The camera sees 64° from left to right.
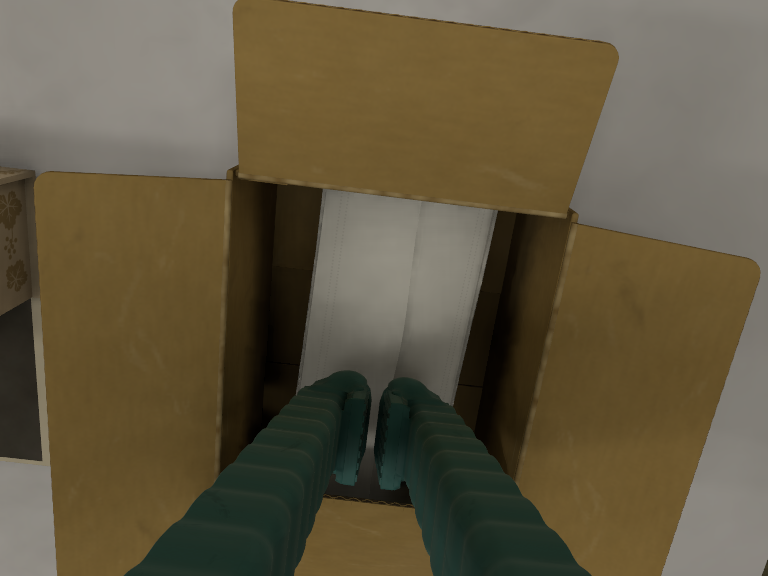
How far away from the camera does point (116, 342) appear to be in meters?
0.257

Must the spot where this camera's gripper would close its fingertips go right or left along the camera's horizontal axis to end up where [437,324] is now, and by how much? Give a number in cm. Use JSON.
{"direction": "right", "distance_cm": 3.5}

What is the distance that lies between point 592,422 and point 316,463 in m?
0.140

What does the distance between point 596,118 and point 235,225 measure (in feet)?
0.505

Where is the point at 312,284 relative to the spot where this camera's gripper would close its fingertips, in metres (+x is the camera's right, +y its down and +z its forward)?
(-0.033, -0.069, 0.033)

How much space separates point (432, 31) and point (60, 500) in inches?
9.92

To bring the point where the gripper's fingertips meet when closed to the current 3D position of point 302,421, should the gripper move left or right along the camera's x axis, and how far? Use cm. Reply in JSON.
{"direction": "left", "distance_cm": 2.4}

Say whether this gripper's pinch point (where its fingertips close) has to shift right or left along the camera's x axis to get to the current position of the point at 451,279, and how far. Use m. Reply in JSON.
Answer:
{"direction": "right", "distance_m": 0.041}

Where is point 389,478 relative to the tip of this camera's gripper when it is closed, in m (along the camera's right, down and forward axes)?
(0.008, 0.015, -0.033)

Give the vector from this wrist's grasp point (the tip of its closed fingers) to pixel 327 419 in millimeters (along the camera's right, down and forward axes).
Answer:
(-16, -17, -63)

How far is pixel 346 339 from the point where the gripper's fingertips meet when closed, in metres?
0.058

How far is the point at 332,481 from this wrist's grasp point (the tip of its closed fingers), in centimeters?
8.9

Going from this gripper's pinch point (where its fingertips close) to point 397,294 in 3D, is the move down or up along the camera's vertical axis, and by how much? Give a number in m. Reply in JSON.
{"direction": "up", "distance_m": 0.063}

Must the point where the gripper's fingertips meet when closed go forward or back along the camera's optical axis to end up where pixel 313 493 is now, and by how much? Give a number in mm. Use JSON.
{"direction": "back", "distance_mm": 104}

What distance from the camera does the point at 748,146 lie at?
0.350 meters

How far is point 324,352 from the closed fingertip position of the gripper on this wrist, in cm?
6.0

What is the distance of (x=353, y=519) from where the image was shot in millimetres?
287

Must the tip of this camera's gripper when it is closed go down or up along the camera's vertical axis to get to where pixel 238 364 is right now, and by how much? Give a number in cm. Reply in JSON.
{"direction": "up", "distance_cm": 2.8}

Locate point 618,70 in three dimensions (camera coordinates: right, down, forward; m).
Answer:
(0.130, -0.121, 0.339)

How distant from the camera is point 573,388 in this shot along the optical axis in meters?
0.271
